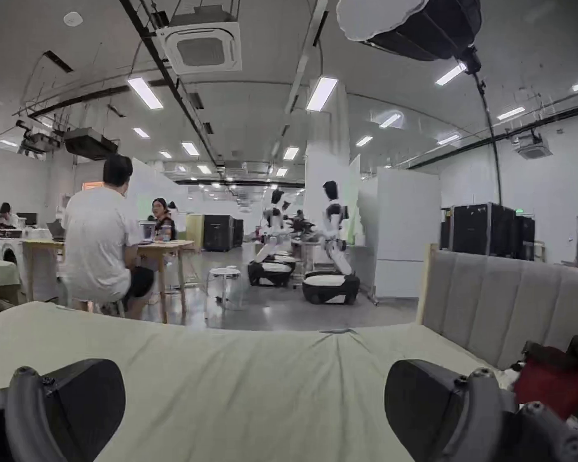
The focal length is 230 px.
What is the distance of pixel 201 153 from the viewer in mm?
8001

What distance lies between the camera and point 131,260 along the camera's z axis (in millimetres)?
1215

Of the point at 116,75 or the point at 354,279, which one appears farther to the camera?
the point at 116,75

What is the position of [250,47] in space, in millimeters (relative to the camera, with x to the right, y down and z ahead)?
(-686, -4057, 4130)

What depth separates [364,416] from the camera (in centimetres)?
39.5

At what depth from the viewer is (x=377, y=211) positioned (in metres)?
2.968

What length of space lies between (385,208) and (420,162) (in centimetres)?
662.4

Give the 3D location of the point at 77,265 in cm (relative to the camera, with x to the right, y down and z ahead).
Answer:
(-115.2, 17.6, 91.8)

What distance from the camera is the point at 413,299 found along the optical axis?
2.960 metres

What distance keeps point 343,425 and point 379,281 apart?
2753mm

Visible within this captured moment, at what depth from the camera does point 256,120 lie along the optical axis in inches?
292.31

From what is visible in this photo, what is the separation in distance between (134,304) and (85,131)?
223.74 inches

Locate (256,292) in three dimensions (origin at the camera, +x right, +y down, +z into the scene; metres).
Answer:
(-0.457, 0.866, 3.214)

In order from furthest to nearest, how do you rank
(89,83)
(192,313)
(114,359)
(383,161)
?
(383,161) → (89,83) → (192,313) → (114,359)

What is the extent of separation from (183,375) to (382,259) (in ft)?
9.254

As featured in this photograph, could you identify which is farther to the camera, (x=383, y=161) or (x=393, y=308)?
(x=383, y=161)

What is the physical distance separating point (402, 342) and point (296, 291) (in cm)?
264.5

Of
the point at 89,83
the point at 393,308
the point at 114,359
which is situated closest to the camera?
the point at 114,359

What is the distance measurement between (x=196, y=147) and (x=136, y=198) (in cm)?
279.9

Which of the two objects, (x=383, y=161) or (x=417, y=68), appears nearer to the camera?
(x=417, y=68)

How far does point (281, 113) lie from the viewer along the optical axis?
22.711 feet

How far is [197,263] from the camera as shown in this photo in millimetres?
5298

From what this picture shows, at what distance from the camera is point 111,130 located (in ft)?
19.830
